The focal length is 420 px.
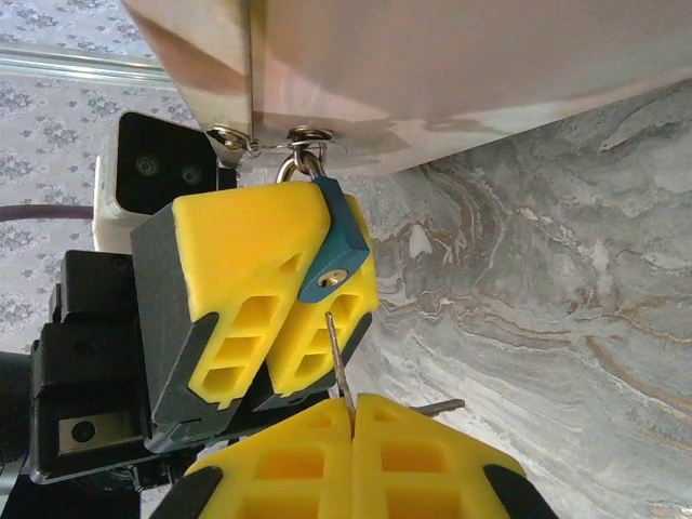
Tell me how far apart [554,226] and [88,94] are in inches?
31.94

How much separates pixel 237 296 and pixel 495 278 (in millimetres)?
117

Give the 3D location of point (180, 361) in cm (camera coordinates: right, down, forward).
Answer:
(-4.0, 2.5, 10.0)

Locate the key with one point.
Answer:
(337, 350)

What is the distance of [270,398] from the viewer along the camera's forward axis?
0.440 feet

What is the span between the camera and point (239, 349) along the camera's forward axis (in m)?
0.11

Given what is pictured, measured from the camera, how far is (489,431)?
0.18 meters

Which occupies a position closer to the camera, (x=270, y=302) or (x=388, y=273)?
(x=270, y=302)

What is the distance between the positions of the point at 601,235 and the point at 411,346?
0.13 meters

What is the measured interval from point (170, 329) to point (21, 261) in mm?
715

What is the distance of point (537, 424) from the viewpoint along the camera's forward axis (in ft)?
0.52

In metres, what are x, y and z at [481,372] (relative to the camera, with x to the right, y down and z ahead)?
(0.059, 0.050, 0.185)

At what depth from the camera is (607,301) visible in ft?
0.42

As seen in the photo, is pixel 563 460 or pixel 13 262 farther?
pixel 13 262

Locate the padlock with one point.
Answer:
(341, 244)

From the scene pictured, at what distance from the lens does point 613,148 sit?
0.12m

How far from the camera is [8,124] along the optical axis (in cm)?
66.6

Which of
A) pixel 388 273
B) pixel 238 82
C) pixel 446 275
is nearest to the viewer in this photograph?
pixel 238 82

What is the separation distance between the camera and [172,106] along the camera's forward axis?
29.94 inches
